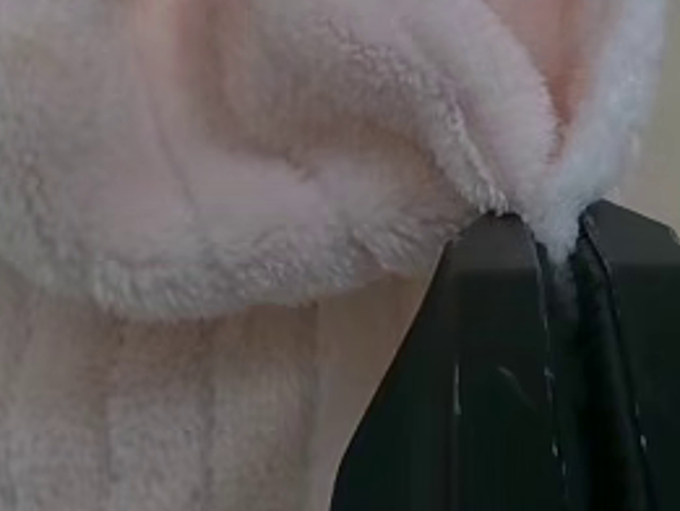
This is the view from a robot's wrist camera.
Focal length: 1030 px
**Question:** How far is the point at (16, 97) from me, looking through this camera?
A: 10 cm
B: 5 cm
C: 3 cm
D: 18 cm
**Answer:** A: 10 cm

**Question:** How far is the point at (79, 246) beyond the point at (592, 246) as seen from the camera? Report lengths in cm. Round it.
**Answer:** 2 cm

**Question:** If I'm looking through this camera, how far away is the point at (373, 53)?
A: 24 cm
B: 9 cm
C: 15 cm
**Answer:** B: 9 cm

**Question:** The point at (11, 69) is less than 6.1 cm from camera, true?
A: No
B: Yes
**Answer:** A: No

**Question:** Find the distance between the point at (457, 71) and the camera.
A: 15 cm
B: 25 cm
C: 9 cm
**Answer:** C: 9 cm

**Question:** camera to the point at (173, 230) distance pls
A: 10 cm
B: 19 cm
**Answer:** A: 10 cm

